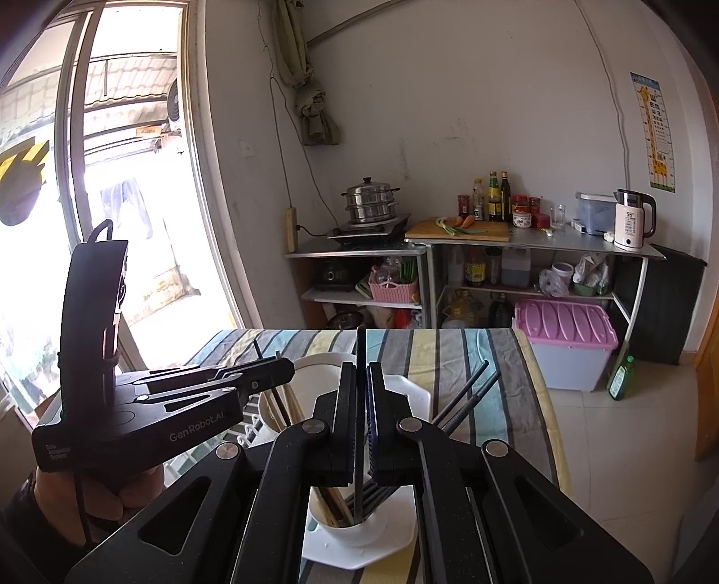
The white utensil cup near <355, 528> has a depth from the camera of 0.17 metres.
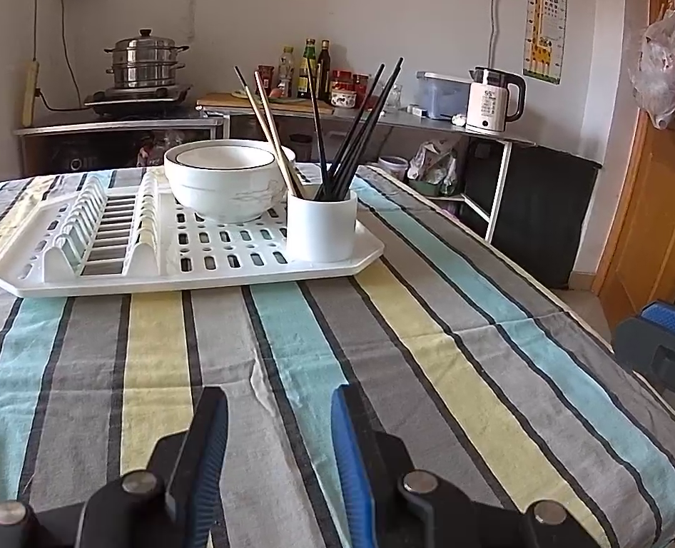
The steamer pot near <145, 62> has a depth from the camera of 1.27 metres.
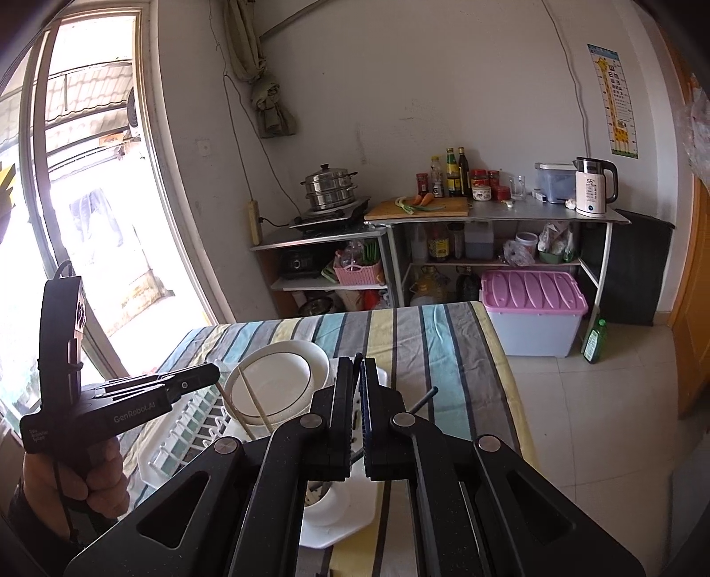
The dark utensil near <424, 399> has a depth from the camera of 0.33 metres.
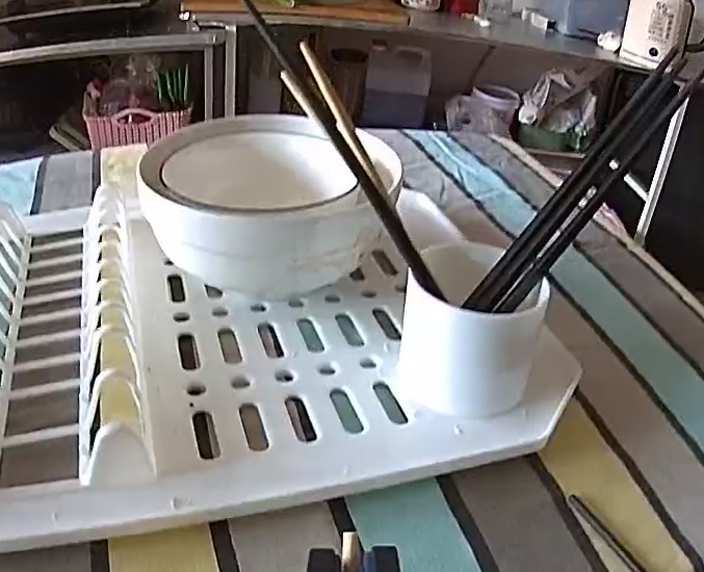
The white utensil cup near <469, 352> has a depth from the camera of 0.28 metres.
